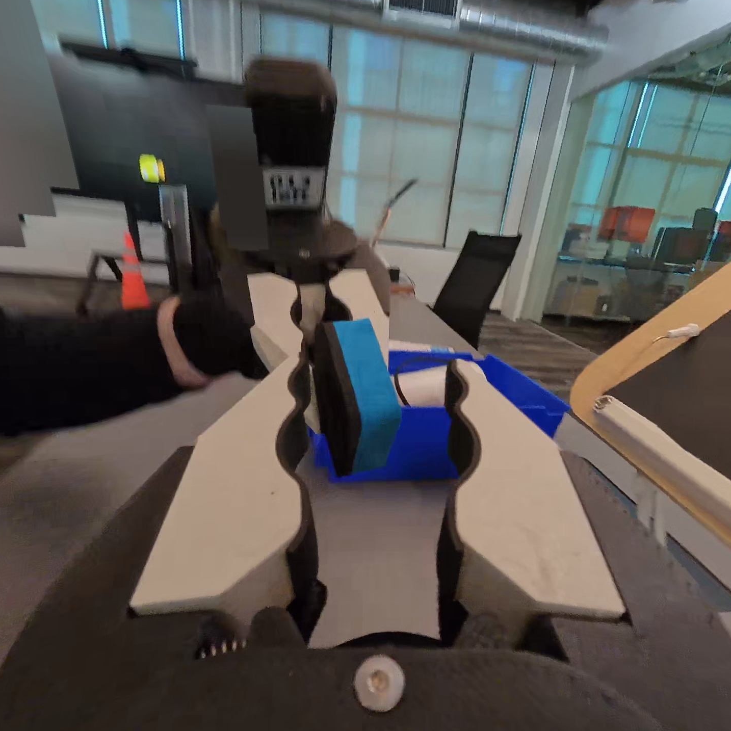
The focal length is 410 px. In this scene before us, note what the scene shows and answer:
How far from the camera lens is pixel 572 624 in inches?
2.19

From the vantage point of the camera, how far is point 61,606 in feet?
0.195

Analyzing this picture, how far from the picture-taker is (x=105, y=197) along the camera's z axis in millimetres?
3542

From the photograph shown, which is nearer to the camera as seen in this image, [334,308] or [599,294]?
[334,308]

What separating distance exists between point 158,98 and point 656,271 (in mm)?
5115

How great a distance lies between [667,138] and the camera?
4.766 m

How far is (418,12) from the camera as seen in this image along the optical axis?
3.870 meters

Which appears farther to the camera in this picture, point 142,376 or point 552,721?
point 142,376

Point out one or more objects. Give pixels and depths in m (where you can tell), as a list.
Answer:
- dark sleeve (48, 367): 0.324 m
- block (363, 404): 0.142 m
- blue bin (519, 393)

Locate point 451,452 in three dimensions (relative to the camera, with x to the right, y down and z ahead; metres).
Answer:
(0.024, 0.024, 0.108)

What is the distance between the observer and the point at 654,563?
6.4cm

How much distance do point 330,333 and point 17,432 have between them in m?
0.335

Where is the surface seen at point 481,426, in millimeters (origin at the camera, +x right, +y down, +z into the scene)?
(29, 16, 97)

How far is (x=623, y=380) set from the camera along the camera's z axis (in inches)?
11.73

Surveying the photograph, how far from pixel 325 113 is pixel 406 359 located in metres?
0.441

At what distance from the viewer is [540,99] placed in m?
4.886

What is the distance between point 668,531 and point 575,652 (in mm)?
498
